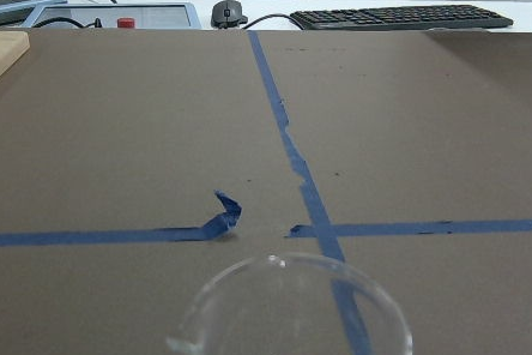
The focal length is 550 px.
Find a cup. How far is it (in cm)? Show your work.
Position in the image: (294, 322)
Edge pixels: (181, 322), (405, 322)
Size in pixels = 405 − 181 = 224 px
Real size ≈ 9.0 cm
Depth = focal length × real size ÷ size in pixels = 550 × 9.0 ÷ 224 = 22.1 cm
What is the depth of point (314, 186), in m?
0.331
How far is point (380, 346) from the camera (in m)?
0.211
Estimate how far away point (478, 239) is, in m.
0.286
